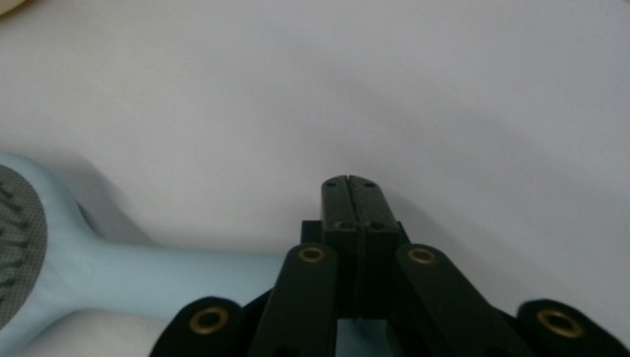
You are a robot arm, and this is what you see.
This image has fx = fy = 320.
Let me check the distance from the spot at pixel (180, 195) to the brush handle at (149, 268). Give it in inches.
Around 1.1 inches.

Determine the distance from the spot at pixel (586, 277) to the spot at pixel (89, 223). Give it in inches.
Around 7.3 inches.

For the log: distance between the spot at pixel (229, 231) and the spot at pixel (401, 280), in inches?
Around 3.0 inches.

Find the real distance, not the image one, between the spot at pixel (189, 109) and the spot at pixel (122, 247). Give it in inches.
Around 2.4 inches.

